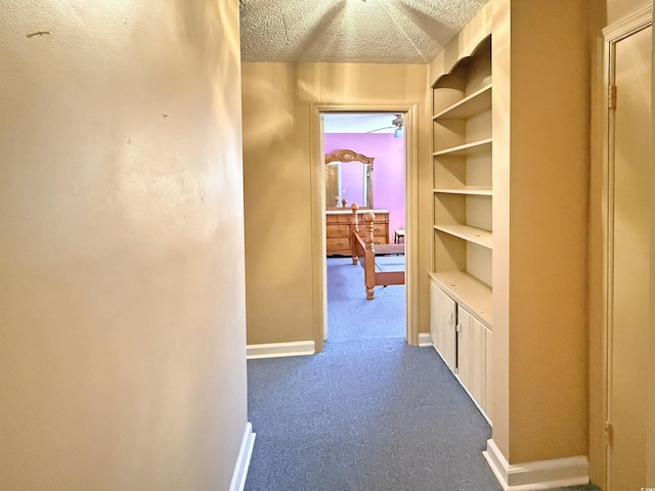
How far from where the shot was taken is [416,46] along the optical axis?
2908 mm

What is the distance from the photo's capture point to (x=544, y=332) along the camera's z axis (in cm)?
183

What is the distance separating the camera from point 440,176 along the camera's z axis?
3.36 metres

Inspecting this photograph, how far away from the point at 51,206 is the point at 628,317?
6.26 feet

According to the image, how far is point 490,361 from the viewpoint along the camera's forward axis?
2.25 metres

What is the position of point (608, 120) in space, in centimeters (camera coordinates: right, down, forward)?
(112, -50, 169)

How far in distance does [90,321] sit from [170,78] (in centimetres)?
68

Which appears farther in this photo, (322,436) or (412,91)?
(412,91)

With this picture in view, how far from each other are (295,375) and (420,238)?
57.0 inches

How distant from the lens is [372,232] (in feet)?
16.5

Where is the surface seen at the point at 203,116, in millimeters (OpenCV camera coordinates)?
(-413, -429, 1399)

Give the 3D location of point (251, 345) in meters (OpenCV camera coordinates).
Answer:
(-0.60, 0.79, 3.34)

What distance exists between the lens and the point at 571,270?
1.82 metres

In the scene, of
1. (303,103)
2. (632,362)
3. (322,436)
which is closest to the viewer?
(632,362)

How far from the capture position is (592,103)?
5.78ft

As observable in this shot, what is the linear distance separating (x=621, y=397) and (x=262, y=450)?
1.63 meters

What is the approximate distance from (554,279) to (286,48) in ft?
7.30

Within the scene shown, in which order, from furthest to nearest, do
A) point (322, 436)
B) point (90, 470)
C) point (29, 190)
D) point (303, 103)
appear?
point (303, 103) → point (322, 436) → point (90, 470) → point (29, 190)

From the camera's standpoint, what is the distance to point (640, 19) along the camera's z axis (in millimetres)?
1499

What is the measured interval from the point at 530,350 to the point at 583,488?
636 mm

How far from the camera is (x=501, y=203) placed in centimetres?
185

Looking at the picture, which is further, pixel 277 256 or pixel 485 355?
pixel 277 256

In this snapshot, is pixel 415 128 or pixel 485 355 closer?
pixel 485 355
